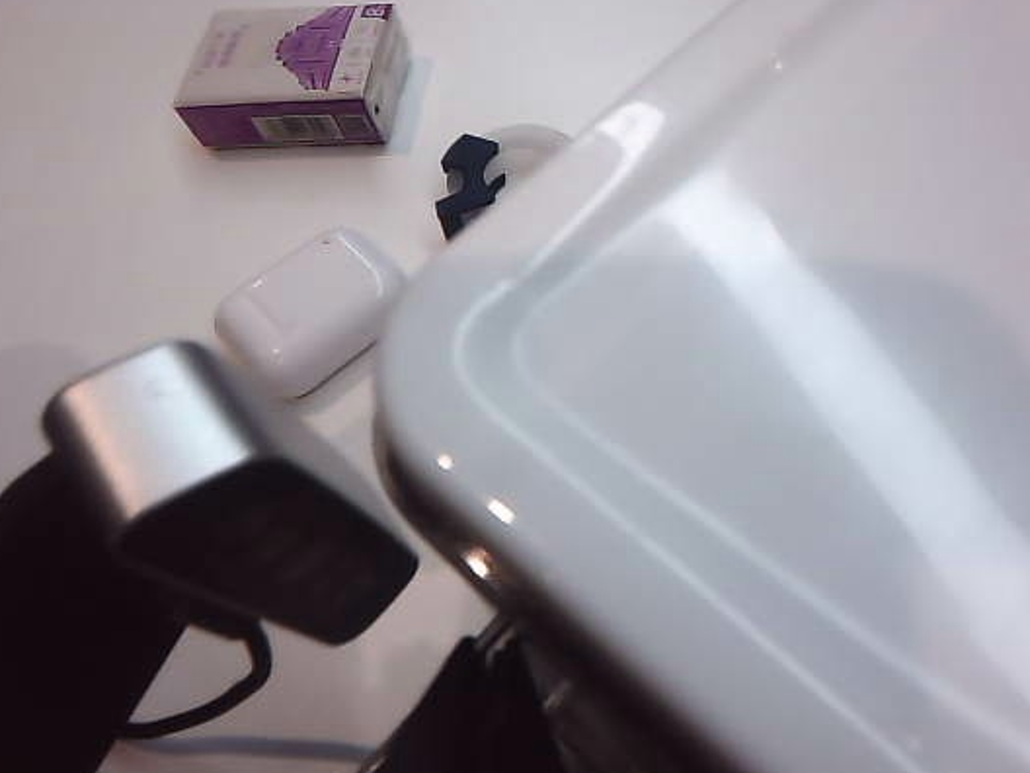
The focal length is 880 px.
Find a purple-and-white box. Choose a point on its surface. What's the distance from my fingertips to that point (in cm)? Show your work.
Where the fingertips would meet: at (492, 676), depth ≈ 9.6 cm
Purple-and-white box: at (276, 75), depth ≈ 32.5 cm
Ahead = object depth - fingertip depth = 32.5 - 9.6 = 22.9 cm
Right of the fingertips ≈ -10.0 cm
Down from the fingertips ≈ -13.0 cm
Distance = √(ahead² + right² + down²) = √(22.9² + (-10.0)² + (-13.0)²) = 28.2 cm
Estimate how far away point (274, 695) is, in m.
0.227
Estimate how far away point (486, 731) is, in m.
0.083
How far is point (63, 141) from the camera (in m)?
0.369
